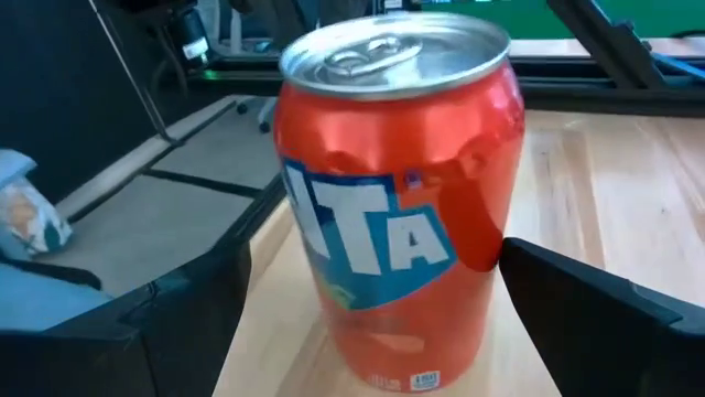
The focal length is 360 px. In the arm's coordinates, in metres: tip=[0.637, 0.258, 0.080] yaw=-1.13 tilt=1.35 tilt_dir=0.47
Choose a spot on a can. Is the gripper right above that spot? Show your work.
Can: at (402, 188)
Going straight down, the gripper lands at: (384, 254)
Error right in the picture: about 0.006 m
Error up in the picture: about -0.014 m, after correcting for the viewing angle (in raw pixels, the point is above the landing spot)
Picture right, in the arm's axes = (cos(yaw), sin(yaw)) = (cos(-1.13), sin(-1.13)) = (0.427, -0.904)
Picture up, in the arm's axes = (-sin(yaw), cos(yaw)) = (0.904, 0.427)
Move = error right * picture right + error up * picture up = 0.006 * (0.427, -0.904) + (-0.014) * (0.904, 0.427) = (-0.010, -0.011) m
Target = tip + move = (0.637, 0.258) + (-0.010, -0.011) = (0.627, 0.247) m
Length of the move = sqrt((-0.010)^2 + (-0.011)^2) = 0.015 m
Lined up (within 0.02 m)? 0.015 < 0.02, so yes
